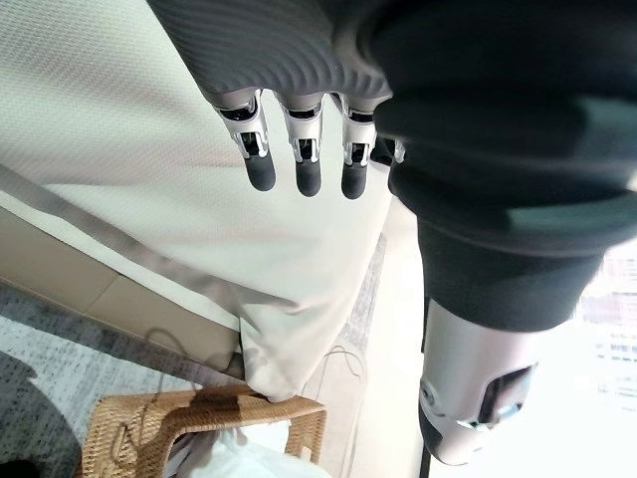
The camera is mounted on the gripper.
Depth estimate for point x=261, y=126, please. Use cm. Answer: approx. 14 cm
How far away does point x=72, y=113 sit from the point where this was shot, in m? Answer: approx. 0.22 m
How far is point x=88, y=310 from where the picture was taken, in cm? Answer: approx. 34 cm
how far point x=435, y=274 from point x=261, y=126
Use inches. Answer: approx. 4 in
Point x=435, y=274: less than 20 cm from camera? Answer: yes
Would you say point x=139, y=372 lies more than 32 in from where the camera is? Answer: no
